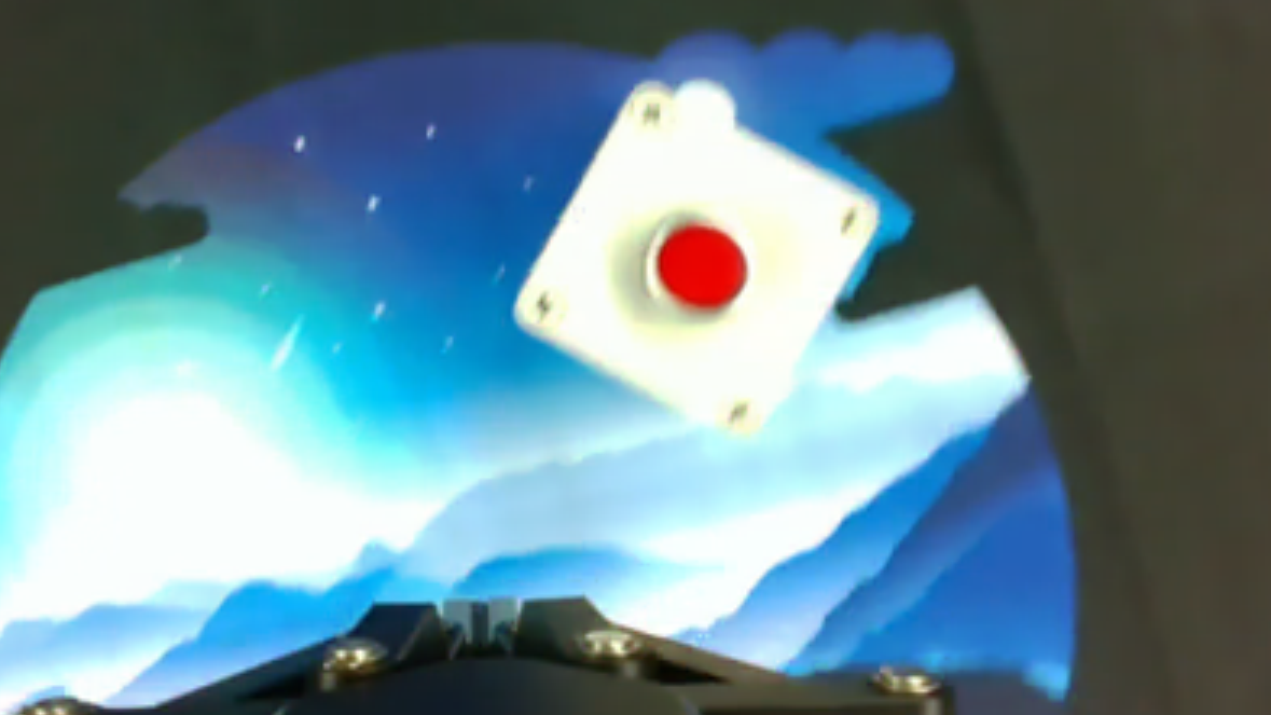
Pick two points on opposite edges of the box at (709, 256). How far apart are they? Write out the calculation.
True size ≈ 7.3 cm
Edges: (581, 185), (821, 318)
Size in pixels = √((821 - 581)² + (318 - 185)²) = 274 px
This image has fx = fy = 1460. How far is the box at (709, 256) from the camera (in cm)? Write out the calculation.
Depth = focal length × true size / size in pixels = 1460 × 7.3 / 274 = 38.9 cm
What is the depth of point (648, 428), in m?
0.472
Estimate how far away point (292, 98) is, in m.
0.472
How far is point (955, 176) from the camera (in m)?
0.465
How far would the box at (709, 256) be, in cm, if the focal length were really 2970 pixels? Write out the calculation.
Depth = focal length × true size / size in pixels = 2970 × 7.3 / 274 = 79.1 cm
